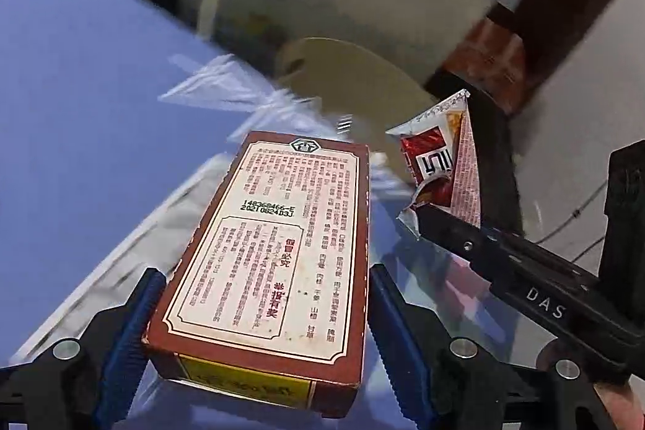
1. Width of the white printed label near (x=267, y=279) please.
About 4.8 cm, judging by the image.
2. Tell me the distance between the camera and the white printed label near (x=267, y=279).
10.7 cm from the camera.
